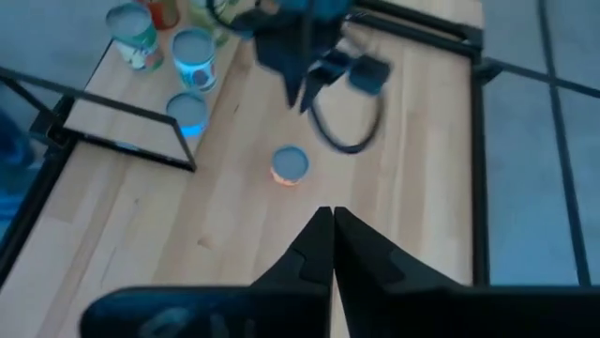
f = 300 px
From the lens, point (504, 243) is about 151.6 cm away.
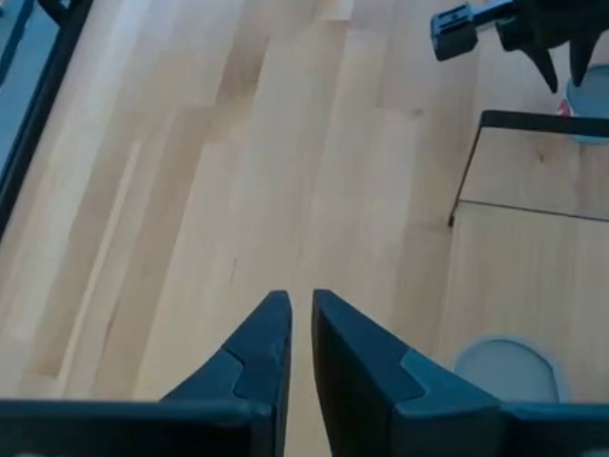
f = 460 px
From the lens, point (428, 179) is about 46.4 cm away.
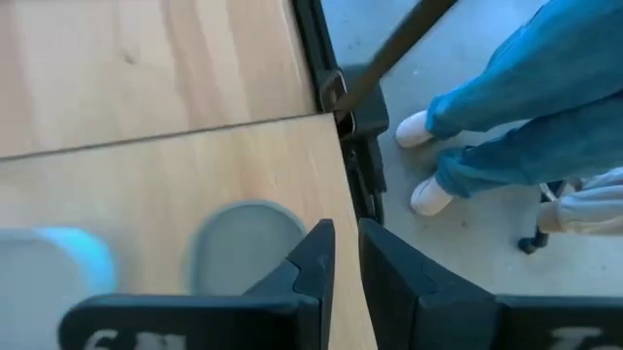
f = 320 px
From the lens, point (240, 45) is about 24.5 cm away.
